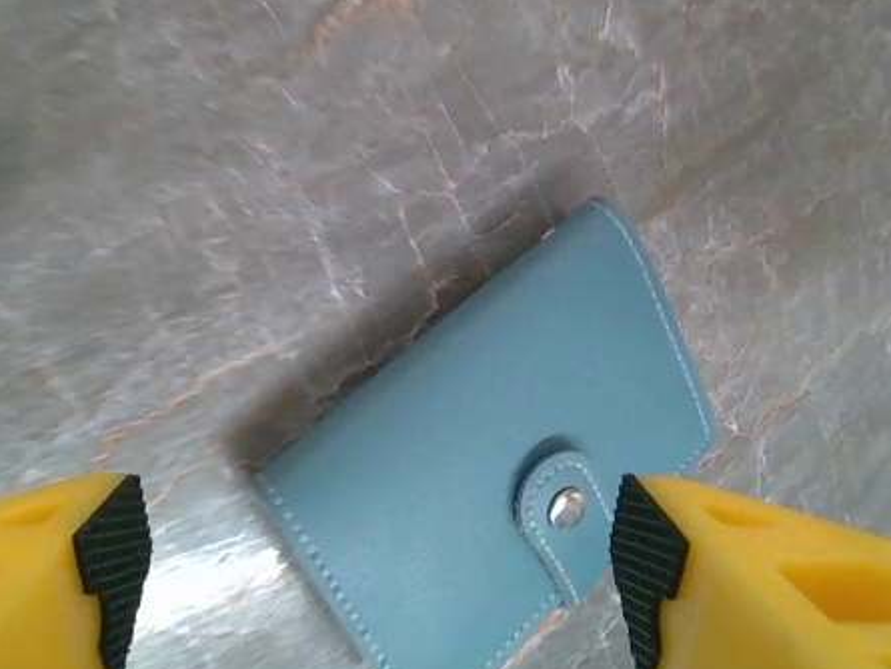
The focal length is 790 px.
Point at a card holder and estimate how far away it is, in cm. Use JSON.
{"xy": [443, 507], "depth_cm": 16.3}
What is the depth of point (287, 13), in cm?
16.1
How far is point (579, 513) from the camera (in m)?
0.175
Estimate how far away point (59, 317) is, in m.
0.143
